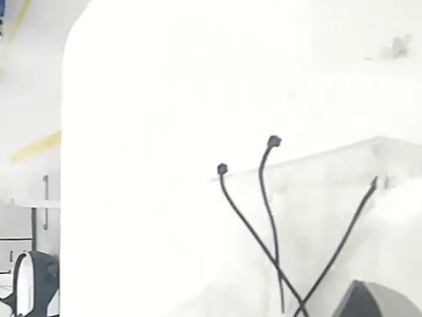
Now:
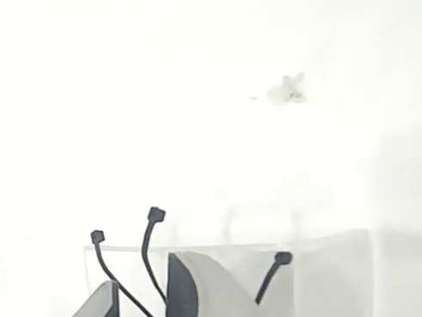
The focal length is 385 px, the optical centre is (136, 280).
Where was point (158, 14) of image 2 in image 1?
[290, 4]
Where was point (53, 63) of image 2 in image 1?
[193, 56]
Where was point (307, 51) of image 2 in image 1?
[416, 16]
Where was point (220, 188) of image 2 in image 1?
[327, 138]
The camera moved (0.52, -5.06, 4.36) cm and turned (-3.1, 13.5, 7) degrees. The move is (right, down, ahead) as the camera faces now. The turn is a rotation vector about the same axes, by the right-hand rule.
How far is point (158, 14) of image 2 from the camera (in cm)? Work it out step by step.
In image 1: (290, 4)
Lens distortion: small
Corrected for the turn = (290, 4) rotated by (3.1, -13.5, -7) degrees = (162, -24)
Shift in y = -24 - 14 = -38 px
Pixels from centre = -24 - 280 = -304 px
Depth = (focal length · move down - pixels from centre · move ahead) / shift = (385 · (-5.06) - (-304) · 4.36) / (-38) = (-1948.1 - (-1325.44)) / (-38) = -622.66 / (-38) = 16.4 cm
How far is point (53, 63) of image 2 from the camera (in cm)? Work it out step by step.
In image 1: (193, 56)
Lens distortion: small
Corrected for the turn = (193, 56) rotated by (3.1, -13.5, -7) degrees = (72, 27)
Shift in y = 27 - 63 = -36 px
Pixels from centre = 27 - 280 = -253 px
Depth = (focal length · move down - pixels from centre · move ahead) / shift = (385 · (-5.06) - (-253) · 4.36) / (-36) = (-1948.1 - (-1103.08)) / (-36) = -845.02 / (-36) = 23.5 cm
